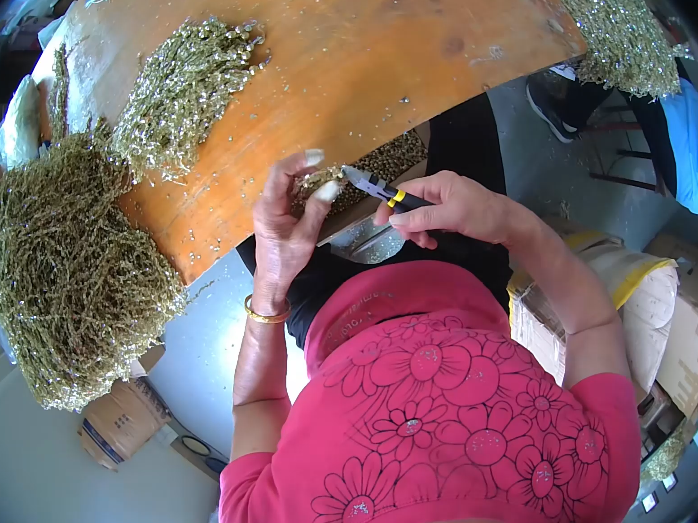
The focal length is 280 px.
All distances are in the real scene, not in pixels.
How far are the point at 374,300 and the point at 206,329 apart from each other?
3.529 ft

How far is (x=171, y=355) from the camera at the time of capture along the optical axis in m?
1.188

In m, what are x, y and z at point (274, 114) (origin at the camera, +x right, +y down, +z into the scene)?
(-0.085, -0.174, 0.284)

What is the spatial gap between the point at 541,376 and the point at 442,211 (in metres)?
0.160

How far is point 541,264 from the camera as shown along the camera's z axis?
0.769 ft

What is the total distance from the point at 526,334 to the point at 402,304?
414mm

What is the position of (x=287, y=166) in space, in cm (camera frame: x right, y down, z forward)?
(-5.0, -7.8, 21.5)

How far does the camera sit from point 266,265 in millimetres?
253

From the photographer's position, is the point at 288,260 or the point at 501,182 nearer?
the point at 288,260

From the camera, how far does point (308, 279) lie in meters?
0.468

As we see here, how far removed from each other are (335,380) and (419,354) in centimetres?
7.0

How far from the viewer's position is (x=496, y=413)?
152 millimetres

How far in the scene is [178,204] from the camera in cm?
32.7

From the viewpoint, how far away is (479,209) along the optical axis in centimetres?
20.3

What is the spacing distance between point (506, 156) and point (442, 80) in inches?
28.03

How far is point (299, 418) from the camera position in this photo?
0.197 meters

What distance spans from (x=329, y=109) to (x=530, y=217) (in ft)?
0.779

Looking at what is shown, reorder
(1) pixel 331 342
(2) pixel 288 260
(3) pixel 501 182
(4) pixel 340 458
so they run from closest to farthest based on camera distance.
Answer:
(4) pixel 340 458 < (2) pixel 288 260 < (1) pixel 331 342 < (3) pixel 501 182

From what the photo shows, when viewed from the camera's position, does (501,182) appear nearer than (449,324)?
No

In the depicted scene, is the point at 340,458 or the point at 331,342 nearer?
the point at 340,458

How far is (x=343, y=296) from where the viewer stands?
0.380 m

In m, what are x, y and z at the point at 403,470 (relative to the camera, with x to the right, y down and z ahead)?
(0.036, 0.130, 0.134)

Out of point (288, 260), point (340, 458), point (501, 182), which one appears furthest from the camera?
point (501, 182)
